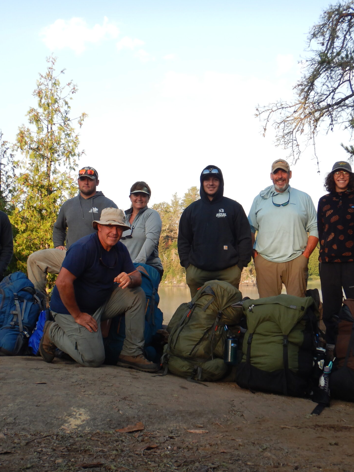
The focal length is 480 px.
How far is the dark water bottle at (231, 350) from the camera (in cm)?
517.6
